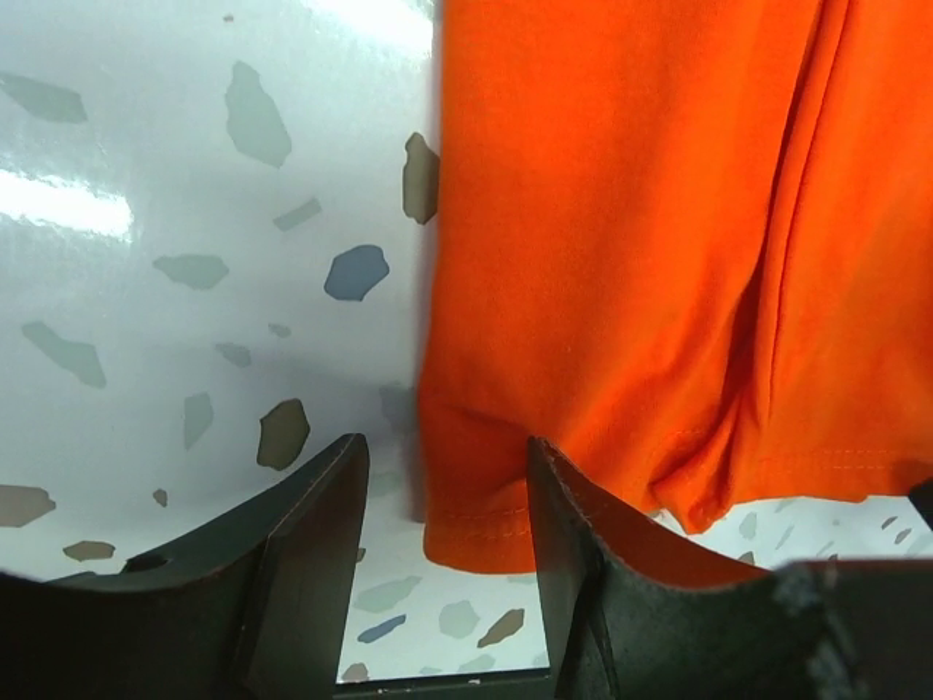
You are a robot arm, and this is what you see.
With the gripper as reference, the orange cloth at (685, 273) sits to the right.
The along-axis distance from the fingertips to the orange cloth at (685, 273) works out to 0.036 metres.
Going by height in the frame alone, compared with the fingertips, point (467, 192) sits higher.
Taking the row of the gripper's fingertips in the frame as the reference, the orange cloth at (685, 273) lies above it.
